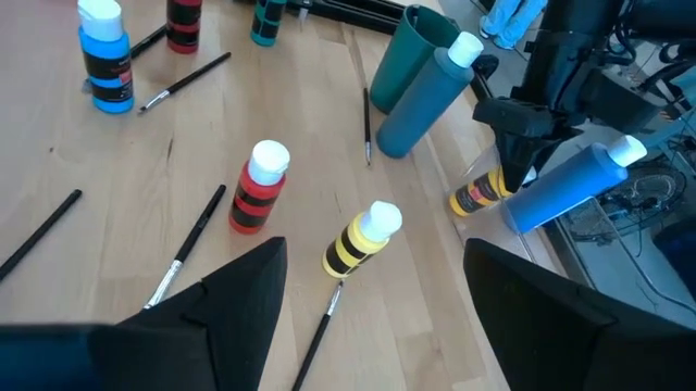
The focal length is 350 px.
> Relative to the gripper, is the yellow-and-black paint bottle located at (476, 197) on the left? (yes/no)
No.
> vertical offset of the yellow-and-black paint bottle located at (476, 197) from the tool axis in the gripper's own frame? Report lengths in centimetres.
9.0 down
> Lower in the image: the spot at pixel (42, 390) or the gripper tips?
The spot at pixel (42, 390).
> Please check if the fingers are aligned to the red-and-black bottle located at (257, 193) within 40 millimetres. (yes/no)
No.
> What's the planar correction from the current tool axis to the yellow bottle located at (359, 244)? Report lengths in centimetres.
0.1 left and 8.2 down
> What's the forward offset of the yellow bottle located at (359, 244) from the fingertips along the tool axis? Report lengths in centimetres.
15.3
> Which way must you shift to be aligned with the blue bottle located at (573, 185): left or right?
right
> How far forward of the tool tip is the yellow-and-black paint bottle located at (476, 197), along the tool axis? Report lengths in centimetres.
27.8
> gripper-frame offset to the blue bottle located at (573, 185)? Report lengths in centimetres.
24.2 right, 7.4 down and 27.3 forward
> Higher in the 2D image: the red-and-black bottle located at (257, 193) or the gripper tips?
The red-and-black bottle located at (257, 193).
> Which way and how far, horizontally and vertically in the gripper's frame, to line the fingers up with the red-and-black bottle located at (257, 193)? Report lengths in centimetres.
7.8 left and 3.9 down
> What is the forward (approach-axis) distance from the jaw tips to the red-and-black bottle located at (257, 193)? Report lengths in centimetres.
15.4
